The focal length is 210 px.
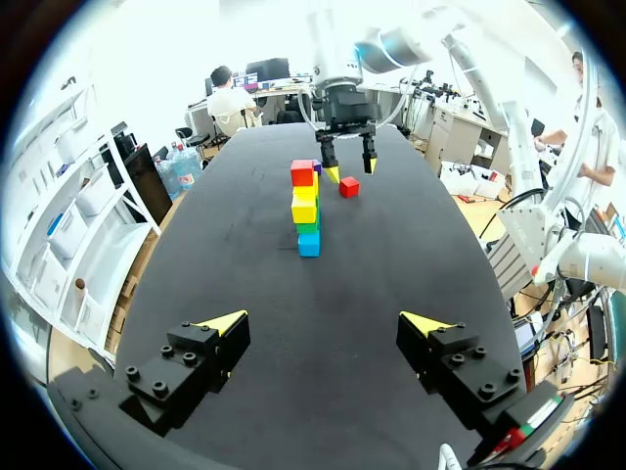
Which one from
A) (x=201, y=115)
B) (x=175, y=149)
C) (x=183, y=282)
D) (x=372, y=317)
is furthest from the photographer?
(x=201, y=115)

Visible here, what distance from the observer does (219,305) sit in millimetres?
268

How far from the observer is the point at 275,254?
0.332 meters

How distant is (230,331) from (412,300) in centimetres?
26.3

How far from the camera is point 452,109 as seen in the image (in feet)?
4.959

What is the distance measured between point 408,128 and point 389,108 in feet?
1.534

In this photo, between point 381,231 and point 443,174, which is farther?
point 443,174

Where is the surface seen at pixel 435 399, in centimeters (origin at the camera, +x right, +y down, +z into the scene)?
(14.5, 20.5, 17.3)

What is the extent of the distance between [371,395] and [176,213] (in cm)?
52.5

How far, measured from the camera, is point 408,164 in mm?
534

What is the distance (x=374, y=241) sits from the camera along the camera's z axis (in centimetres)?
34.9

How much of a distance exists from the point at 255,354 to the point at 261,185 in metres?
0.369

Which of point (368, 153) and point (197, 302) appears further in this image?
point (368, 153)

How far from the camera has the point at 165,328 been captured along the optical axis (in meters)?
0.233

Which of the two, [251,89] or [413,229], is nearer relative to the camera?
[413,229]

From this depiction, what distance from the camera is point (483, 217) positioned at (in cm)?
154.8

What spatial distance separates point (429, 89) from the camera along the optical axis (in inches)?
61.27

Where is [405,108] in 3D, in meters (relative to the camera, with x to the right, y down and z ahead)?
(1.144, -1.812, 2.254)

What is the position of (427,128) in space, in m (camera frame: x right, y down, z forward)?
(1.267, -1.333, 1.981)

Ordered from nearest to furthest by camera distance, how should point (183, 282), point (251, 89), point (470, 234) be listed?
point (183, 282), point (470, 234), point (251, 89)

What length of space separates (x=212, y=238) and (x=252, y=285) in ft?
0.461

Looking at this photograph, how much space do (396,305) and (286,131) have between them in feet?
2.332

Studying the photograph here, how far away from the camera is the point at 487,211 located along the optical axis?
162.1 centimetres
